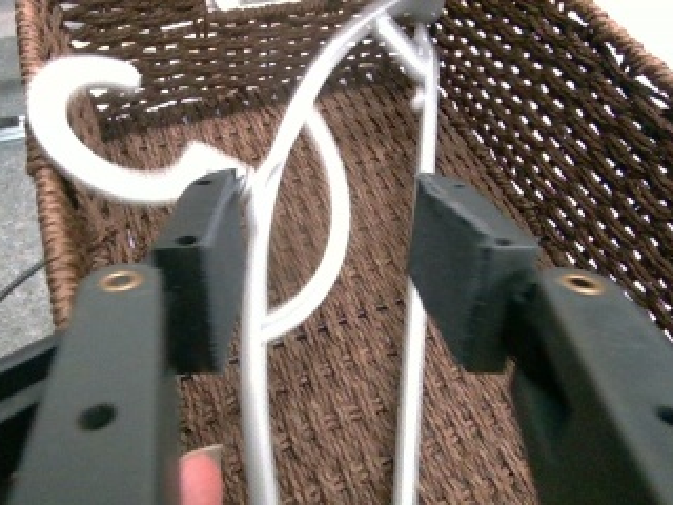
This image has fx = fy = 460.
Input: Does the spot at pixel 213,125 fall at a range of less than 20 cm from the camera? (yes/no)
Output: No
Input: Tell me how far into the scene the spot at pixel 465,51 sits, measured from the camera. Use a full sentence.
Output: The spot at pixel 465,51 sits 32.3 cm from the camera.
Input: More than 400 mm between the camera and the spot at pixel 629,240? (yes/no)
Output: No
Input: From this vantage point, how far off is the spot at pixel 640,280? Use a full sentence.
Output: The range from the camera to the spot at pixel 640,280 is 24.8 cm.
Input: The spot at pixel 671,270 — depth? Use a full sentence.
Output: From where the picture was taken, the spot at pixel 671,270 is about 23.2 cm away.
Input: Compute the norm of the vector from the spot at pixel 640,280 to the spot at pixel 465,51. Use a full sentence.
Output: The direct distance between the spot at pixel 640,280 and the spot at pixel 465,51 works out to 18.4 cm.
